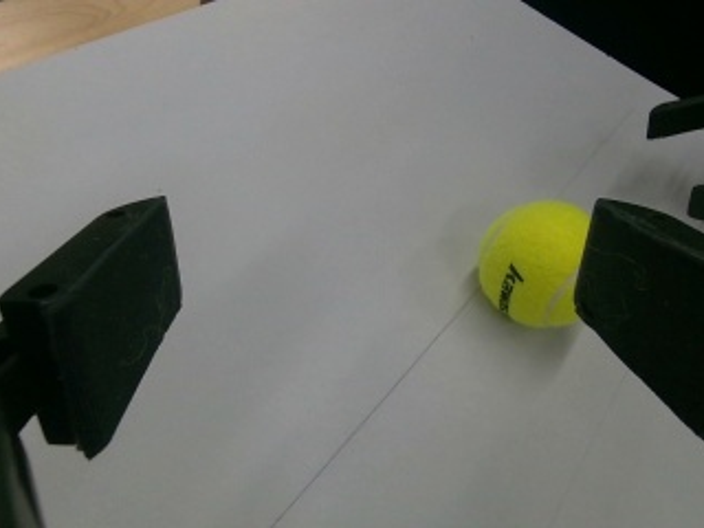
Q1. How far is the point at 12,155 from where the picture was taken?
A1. about 259 millimetres

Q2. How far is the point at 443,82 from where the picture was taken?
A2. about 385 millimetres

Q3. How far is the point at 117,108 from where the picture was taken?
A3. about 293 millimetres

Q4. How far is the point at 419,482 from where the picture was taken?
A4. about 211 millimetres

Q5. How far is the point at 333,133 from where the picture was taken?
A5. about 323 millimetres

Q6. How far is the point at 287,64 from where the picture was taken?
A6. about 352 millimetres

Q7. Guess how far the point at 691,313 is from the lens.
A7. about 74 millimetres

